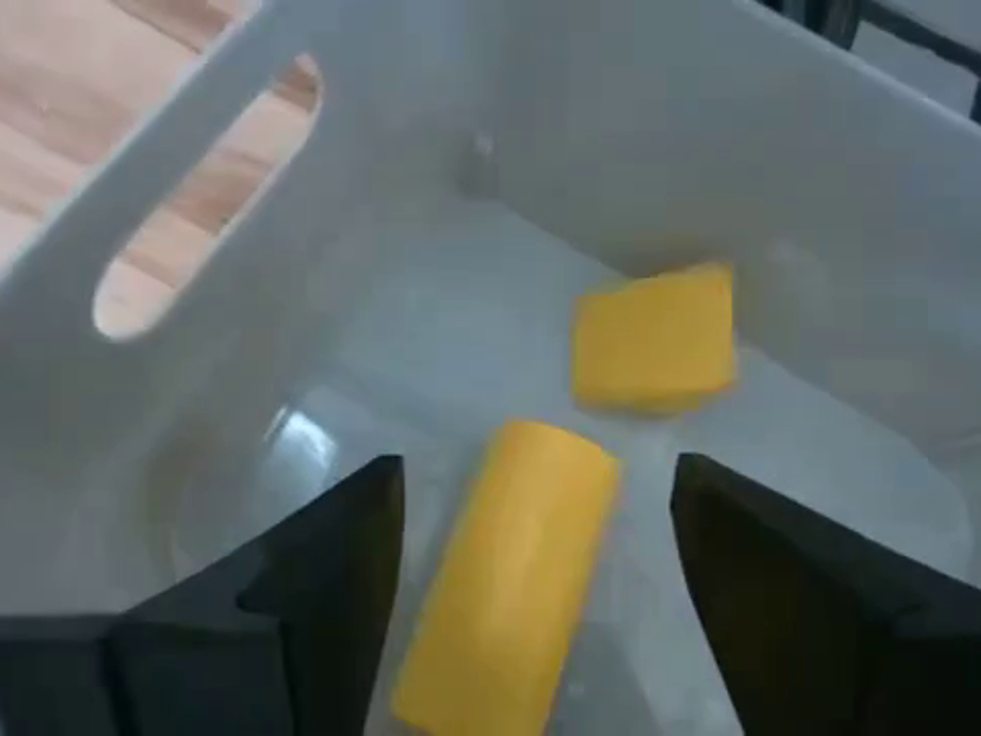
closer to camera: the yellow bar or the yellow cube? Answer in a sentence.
That's the yellow bar.
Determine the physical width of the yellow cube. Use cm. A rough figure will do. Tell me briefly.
4 centimetres, roughly.
